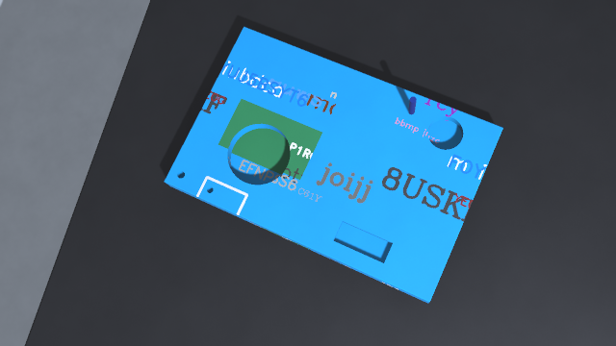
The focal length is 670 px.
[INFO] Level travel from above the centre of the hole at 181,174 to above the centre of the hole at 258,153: 5.2 centimetres
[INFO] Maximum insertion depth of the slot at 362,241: 0.4 centimetres
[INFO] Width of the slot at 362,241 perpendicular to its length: 1.3 centimetres
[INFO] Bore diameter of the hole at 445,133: 2.2 centimetres
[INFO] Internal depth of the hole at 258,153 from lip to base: 0.9 centimetres
